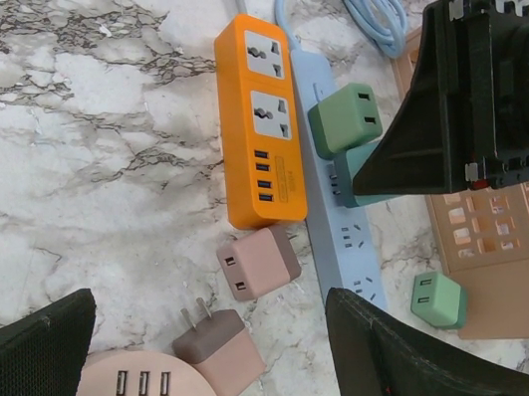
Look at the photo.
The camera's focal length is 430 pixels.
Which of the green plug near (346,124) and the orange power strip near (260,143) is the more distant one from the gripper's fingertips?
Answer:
green plug
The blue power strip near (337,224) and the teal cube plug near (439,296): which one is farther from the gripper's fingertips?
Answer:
teal cube plug
